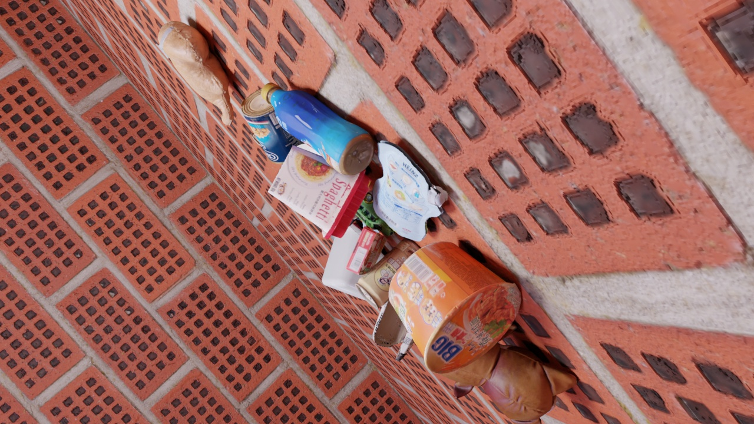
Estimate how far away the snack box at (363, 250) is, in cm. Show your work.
Opposite edges: (376, 230), (357, 274)
Physical size ≈ 8.1 cm
Size in pixels = √((376 - 357)² + (274 - 230)²) = 48 px
Focal length ≈ 540 px
Distance from the camera = focal length × physical size / size in pixels = 540 × 8.1 / 48 = 91.1 cm
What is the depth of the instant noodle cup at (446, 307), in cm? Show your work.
Opposite edges: (425, 245), (486, 351)
Physical size ≈ 16.0 cm
Size in pixels = √((486 - 425)² + (351 - 245)²) = 122 px
Distance from the camera = focal length × physical size / size in pixels = 540 × 16.0 / 122 = 70.8 cm
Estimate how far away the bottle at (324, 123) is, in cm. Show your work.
Opposite edges: (260, 90), (370, 163)
Physical size ≈ 18.5 cm
Size in pixels = √((370 - 260)² + (163 - 90)²) = 132 px
Distance from the camera = focal length × physical size / size in pixels = 540 × 18.5 / 132 = 75.7 cm
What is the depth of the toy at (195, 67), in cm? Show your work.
Opposite edges: (161, 27), (232, 120)
Physical size ≈ 23.2 cm
Size in pixels = √((232 - 161)² + (120 - 27)²) = 117 px
Distance from the camera = focal length × physical size / size in pixels = 540 × 23.2 / 117 = 107.1 cm
